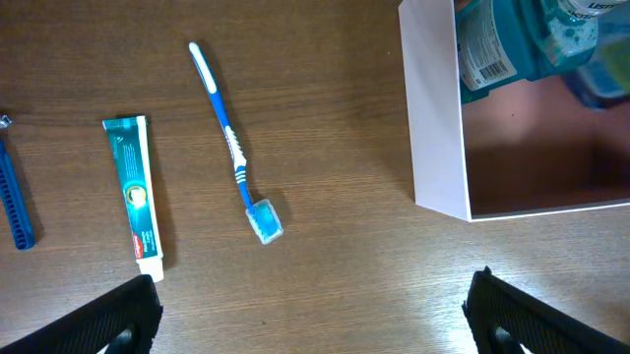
Operator: Which one's closer to the fingers, the mouthwash bottle near [526, 38] or the toothpaste tube?
Robot: the mouthwash bottle
Operator: Is the toothbrush near [261, 214] at a distance of less than 10 cm from the tips of the gripper fingers? (Y/N)
Robot: N
